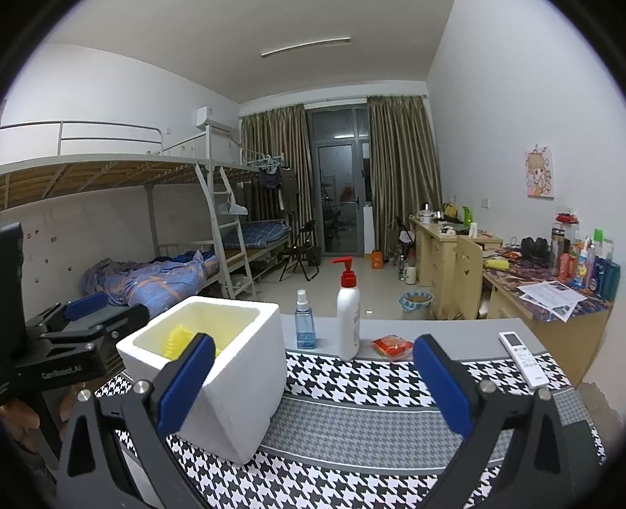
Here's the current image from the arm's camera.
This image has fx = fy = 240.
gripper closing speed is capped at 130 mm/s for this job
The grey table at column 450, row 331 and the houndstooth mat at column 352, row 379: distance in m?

roughly 0.28 m

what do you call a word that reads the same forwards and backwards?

a palindrome

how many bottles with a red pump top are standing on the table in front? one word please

one

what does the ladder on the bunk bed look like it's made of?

it looks like it's made of painted metal.

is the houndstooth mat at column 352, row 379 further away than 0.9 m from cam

no

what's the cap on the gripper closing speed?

it's capped at 130 mm/s.

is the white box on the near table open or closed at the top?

it's open at the top.

